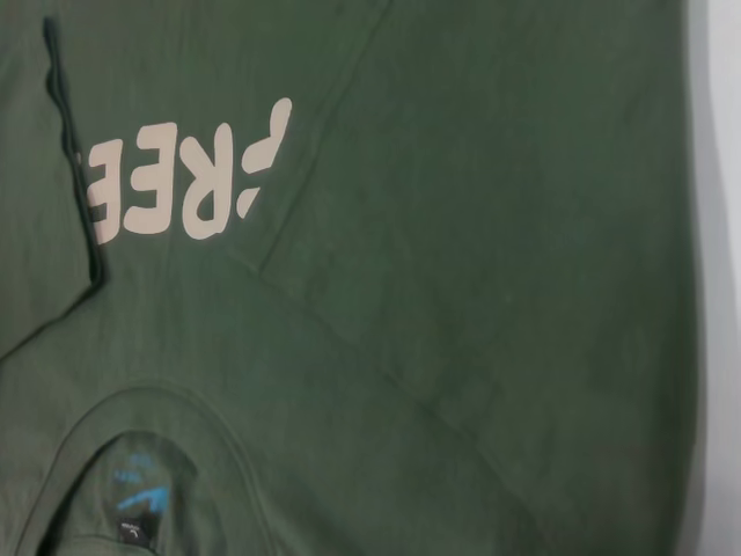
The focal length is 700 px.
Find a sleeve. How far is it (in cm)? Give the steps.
Pixel: (50, 265)
Opposite edges: (50, 24), (50, 322)
Span in pixels = 322 - 24 = 298 px
Real span ~ 17.9 cm
Distance from the camera = focal length * real span / span in pixels = 700 * 17.9 / 298 = 42.0 cm
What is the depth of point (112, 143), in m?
0.364
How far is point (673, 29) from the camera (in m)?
0.196
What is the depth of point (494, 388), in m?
0.216
